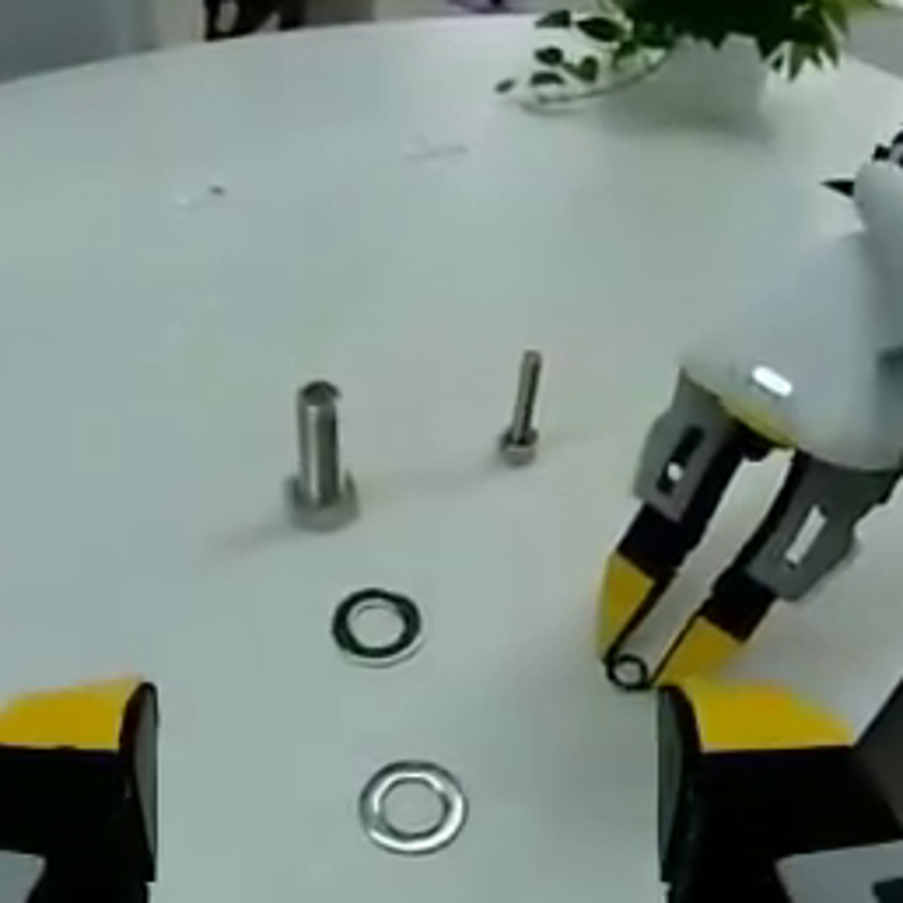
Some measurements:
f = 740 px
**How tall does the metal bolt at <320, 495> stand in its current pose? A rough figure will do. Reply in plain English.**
I'd say 7 cm.

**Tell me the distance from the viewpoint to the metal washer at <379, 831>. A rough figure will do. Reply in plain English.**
22 cm from the camera.

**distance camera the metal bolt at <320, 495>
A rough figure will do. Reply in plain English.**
I'd say 32 cm.

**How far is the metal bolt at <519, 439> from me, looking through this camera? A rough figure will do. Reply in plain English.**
I'd say 36 cm.

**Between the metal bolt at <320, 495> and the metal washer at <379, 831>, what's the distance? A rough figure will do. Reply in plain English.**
That's roughly 15 cm.

